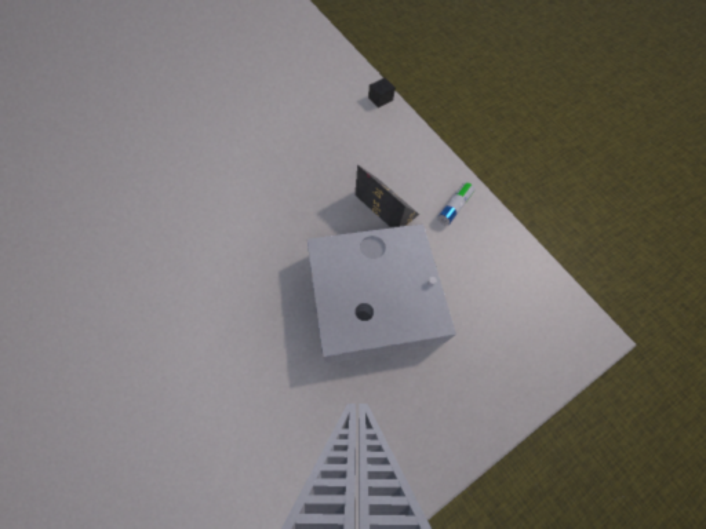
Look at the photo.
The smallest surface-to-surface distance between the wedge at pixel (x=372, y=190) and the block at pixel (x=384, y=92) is 10.3 centimetres.
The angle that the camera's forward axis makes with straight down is 25°.
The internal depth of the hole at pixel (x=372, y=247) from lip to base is 0.3 centimetres.
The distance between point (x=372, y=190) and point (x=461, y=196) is 9.1 centimetres.
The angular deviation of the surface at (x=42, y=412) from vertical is 90°.
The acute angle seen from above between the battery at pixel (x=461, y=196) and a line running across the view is 53°.
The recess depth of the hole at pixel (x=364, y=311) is 2.2 centimetres.
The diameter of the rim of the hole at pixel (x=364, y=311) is 1.5 centimetres.
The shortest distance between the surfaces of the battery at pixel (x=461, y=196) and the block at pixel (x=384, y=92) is 14.1 centimetres.
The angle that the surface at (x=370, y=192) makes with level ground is 90°.
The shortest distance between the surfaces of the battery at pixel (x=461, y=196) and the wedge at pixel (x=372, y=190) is 1.8 centimetres.
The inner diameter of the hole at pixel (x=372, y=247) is 2.2 centimetres.
